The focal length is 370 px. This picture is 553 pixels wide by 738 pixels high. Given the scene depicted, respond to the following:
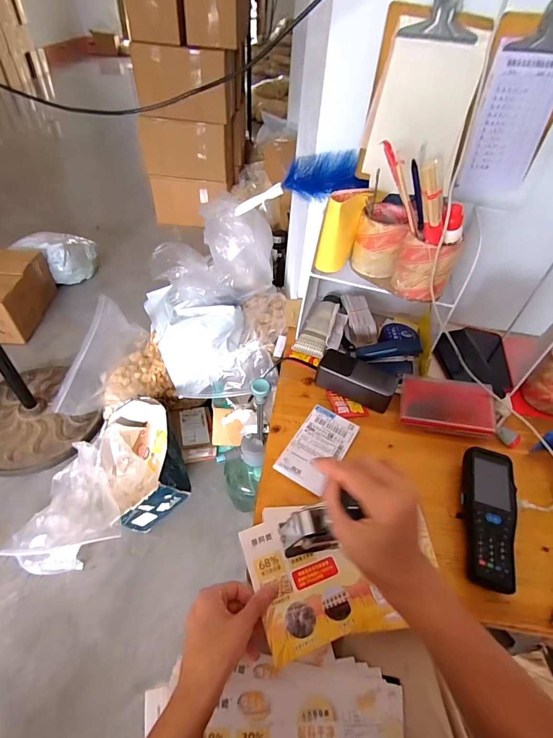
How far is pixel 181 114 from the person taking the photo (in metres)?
1.588

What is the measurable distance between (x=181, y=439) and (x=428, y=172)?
2.811ft

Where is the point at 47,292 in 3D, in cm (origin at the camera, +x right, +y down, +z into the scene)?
(-90.0, -29.9, 144.1)

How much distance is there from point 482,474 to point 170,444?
660 mm

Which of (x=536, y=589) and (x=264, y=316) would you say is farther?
(x=264, y=316)

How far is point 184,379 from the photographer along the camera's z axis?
100.4 centimetres

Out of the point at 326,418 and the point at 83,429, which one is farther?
the point at 83,429

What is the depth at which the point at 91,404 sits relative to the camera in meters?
1.005

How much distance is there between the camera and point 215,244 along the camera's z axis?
3.235 feet

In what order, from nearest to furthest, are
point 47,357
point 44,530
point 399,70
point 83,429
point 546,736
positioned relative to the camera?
1. point 546,736
2. point 399,70
3. point 44,530
4. point 83,429
5. point 47,357

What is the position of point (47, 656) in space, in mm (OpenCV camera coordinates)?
(-480, 604, 771)

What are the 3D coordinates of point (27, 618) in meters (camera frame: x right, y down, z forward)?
(-0.549, 0.549, 0.809)

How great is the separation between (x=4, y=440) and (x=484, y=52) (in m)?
1.317

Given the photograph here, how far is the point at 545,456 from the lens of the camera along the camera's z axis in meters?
0.544

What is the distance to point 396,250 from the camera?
553 mm

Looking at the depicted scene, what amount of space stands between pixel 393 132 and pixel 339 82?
108mm

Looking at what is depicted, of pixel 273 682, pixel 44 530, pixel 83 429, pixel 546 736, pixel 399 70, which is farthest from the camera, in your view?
pixel 83 429

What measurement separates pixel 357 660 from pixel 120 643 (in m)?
0.609

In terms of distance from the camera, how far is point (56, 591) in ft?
2.745

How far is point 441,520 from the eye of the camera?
491 mm

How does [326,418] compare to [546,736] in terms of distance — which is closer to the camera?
[546,736]

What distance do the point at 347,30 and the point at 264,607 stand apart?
29.03 inches

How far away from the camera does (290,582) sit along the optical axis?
1.391 feet
